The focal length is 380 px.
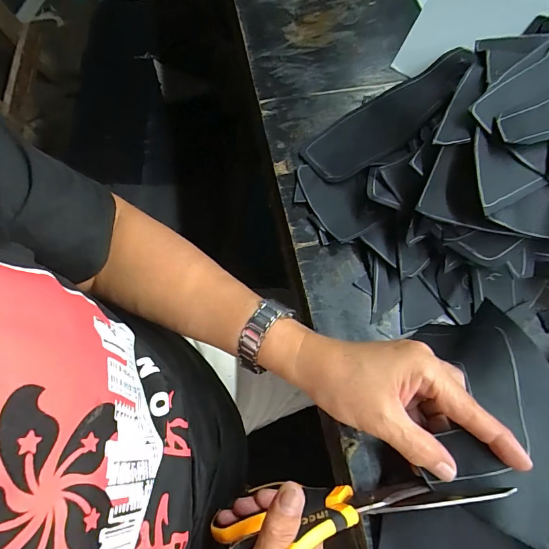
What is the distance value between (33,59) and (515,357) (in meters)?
1.745

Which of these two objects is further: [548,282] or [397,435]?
[548,282]

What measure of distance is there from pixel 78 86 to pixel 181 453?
151.6 cm

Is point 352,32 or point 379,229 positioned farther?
point 352,32

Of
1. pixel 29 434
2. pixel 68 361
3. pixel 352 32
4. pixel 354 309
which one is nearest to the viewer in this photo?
pixel 29 434

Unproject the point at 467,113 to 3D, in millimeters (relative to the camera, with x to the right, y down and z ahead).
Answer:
(142, -118, 276)

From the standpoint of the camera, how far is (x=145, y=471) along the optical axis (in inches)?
8.11

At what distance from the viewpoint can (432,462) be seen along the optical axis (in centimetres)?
23.4

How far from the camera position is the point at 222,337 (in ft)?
0.923

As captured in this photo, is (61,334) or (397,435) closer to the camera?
(61,334)

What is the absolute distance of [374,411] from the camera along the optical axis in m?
0.232

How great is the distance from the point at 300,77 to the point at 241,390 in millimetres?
358

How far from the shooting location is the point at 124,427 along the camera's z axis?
0.653 feet

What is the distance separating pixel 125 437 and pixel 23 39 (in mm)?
1687

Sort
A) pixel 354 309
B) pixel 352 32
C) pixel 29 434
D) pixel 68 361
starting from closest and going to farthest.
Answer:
pixel 29 434
pixel 68 361
pixel 354 309
pixel 352 32

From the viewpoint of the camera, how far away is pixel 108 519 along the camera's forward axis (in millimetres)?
177

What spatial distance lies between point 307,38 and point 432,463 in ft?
1.463

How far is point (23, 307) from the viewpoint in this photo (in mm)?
167

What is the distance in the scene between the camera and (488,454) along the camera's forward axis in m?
0.238

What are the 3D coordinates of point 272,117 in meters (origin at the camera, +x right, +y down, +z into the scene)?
(-0.002, -0.170, 0.405)

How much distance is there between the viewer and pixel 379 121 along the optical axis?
0.368 meters

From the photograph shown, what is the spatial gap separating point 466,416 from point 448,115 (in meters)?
0.216

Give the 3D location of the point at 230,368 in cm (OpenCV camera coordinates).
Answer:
(-5.0, 10.6, 42.4)
